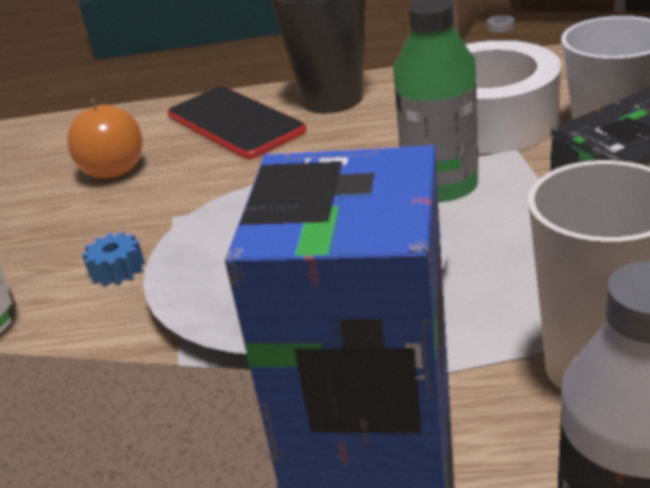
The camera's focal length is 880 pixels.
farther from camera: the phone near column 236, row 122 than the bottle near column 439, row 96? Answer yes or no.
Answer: Yes
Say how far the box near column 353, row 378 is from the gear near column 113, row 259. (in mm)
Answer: Approx. 364 mm
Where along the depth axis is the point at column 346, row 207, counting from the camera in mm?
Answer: Approx. 291 mm
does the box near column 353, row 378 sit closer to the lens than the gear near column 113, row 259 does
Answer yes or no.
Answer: Yes
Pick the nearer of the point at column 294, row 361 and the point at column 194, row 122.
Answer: The point at column 294, row 361
